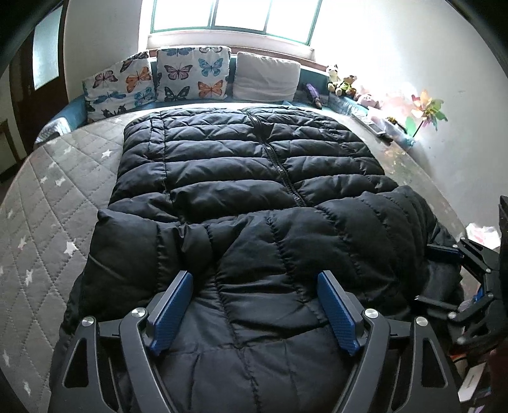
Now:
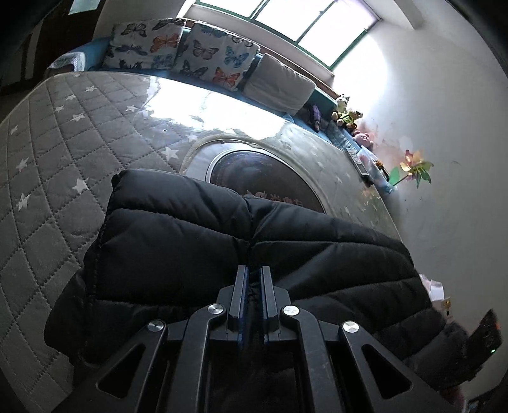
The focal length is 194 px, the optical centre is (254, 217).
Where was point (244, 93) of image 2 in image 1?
[235, 97]
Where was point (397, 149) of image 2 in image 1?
[403, 98]
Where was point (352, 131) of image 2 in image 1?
[354, 96]
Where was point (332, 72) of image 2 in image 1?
[311, 46]
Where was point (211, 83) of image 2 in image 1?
[199, 98]
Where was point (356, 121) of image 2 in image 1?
[353, 85]
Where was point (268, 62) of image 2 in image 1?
[245, 59]
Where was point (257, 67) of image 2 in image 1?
[236, 67]
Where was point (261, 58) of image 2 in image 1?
[236, 58]
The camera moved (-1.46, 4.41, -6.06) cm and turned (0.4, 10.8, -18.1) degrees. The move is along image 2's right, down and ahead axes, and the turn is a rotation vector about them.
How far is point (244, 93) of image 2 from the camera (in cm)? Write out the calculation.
Same point in image 1: (235, 97)
Lens distortion: too large to triangulate
Depth by eye ≈ 151.3 cm
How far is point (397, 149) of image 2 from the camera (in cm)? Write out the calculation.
Same point in image 1: (403, 98)
Lens distortion: too large to triangulate
Depth by eye ≈ 153.5 cm
